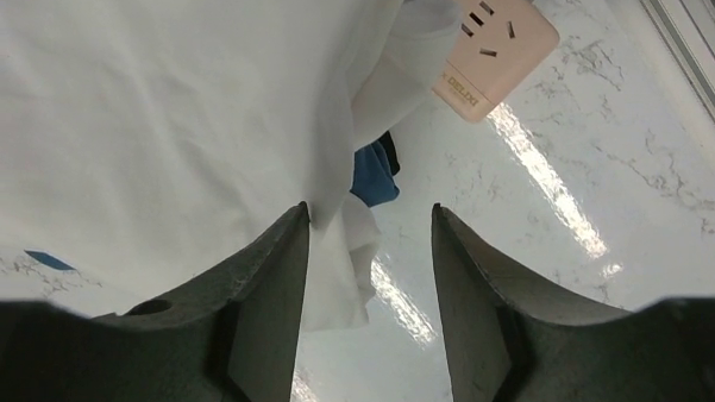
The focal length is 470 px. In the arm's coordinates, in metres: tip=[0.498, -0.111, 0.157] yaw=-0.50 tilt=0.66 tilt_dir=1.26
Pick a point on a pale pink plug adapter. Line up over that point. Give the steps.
Pale pink plug adapter: at (505, 41)
Going straight down, the gripper lands at: (402, 135)
Offset right in the picture ~ 0.050 m
Offset up in the picture ~ 0.056 m
Picture right, in the arm's axes = (cos(yaw), sin(yaw)) = (cos(-0.50), sin(-0.50)) = (0.878, -0.479)
Picture up, in the arm's axes = (-sin(yaw), cos(yaw)) = (0.479, 0.878)
Move = offset right * picture right + offset up * picture up = 0.050 * (0.878, -0.479) + 0.056 * (0.479, 0.878) = (0.071, 0.025) m
New position = tip + move = (0.498, -0.111) + (0.071, 0.025) = (0.569, -0.086) m
Distance to move = sqrt(0.071**2 + 0.025**2) = 0.075 m
Already lined up (within 0.02 m)? 0.075 >= 0.02, so no
